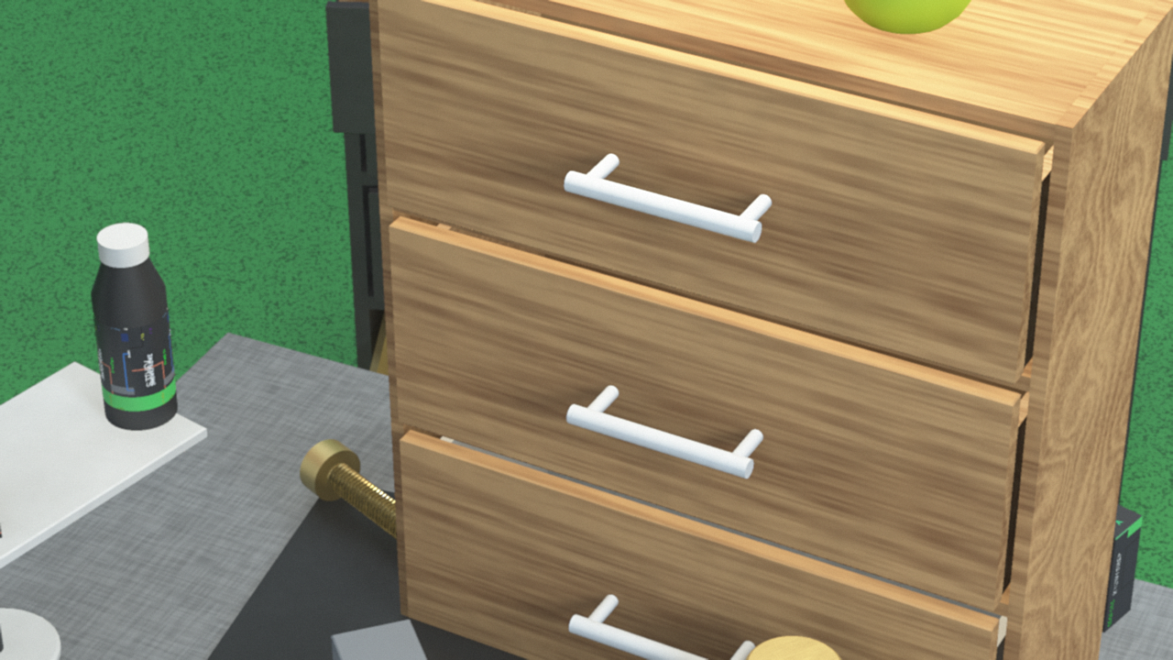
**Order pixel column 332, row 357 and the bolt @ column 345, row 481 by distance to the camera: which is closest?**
The bolt @ column 345, row 481.

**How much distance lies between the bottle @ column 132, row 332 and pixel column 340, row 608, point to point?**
0.23 m.

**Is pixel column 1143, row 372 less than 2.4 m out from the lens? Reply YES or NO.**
NO.

